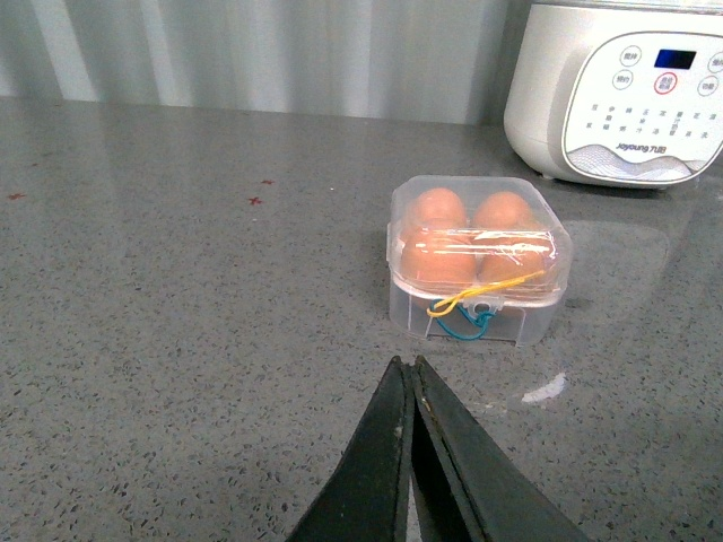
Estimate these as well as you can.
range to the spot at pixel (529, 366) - 24.2 cm
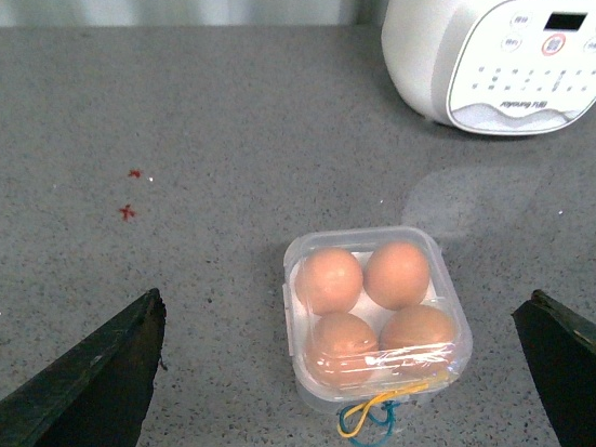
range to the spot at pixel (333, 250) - 25.9 cm
